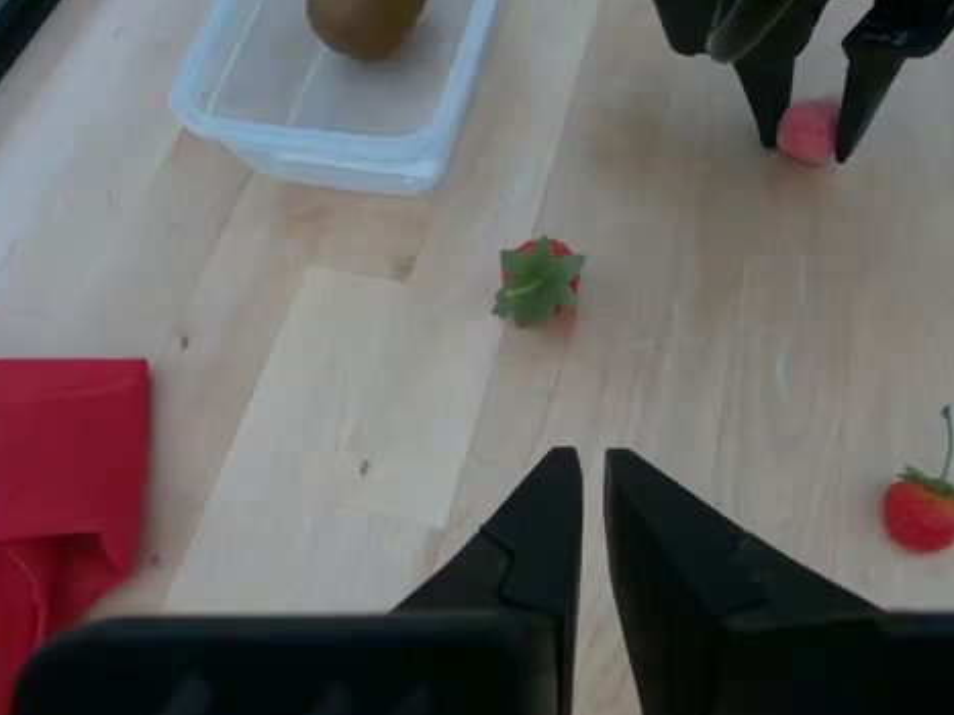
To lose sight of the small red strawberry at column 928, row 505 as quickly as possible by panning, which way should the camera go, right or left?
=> left
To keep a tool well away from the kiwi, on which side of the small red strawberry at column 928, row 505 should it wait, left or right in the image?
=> right
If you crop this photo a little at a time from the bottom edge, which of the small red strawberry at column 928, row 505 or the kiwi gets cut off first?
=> the small red strawberry
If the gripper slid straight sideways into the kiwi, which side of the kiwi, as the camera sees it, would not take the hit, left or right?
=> left
